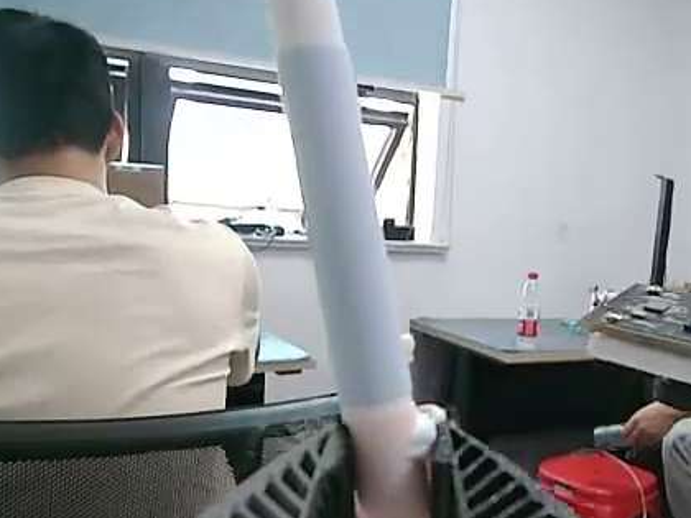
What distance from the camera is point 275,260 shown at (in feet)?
8.347

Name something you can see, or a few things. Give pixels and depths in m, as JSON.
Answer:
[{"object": "white pen", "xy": [331, 211], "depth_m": 0.146}]

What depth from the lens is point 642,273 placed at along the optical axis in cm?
317.5

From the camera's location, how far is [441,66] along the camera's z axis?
2.580m

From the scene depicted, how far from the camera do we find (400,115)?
2.759m

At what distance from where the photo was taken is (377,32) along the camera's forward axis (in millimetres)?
2477

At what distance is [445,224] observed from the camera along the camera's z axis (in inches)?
111.91

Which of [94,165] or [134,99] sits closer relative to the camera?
[94,165]

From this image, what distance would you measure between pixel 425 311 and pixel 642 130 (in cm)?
125.5

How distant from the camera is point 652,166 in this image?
123.69 inches

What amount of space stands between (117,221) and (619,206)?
269.7 cm

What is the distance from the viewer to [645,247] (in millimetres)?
3171

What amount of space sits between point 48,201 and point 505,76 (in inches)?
92.47

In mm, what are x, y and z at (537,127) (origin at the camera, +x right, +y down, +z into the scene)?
(762, -524, 2934)

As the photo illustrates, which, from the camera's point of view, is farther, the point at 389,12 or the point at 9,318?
the point at 389,12

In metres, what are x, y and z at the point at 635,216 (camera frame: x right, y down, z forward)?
(1.258, -0.187, 3.145)

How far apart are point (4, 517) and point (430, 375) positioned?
201.1cm
